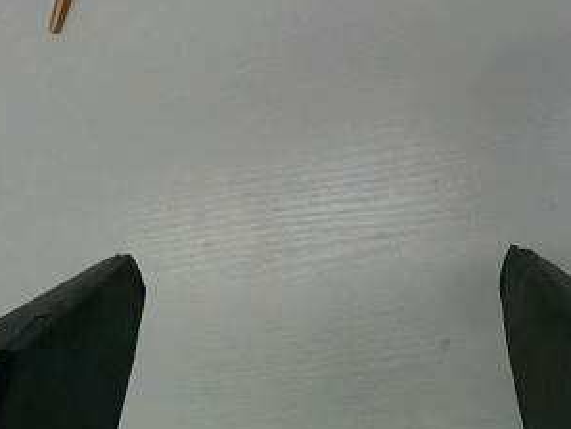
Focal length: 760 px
Find which of the spot at (328, 267) and the spot at (79, 154) lies farther from the camera.
the spot at (79, 154)
Let me know the depth of the spot at (324, 41).
~28.9 cm
What's the distance between the spot at (79, 154) and the spot at (100, 43)?
~4.9 cm
Measure how far the spot at (324, 41) and the spot at (422, 336) are from each other.
~11.7 cm
Any idea how far the spot at (209, 223) is from the spot at (328, 267)?
~5.4 cm
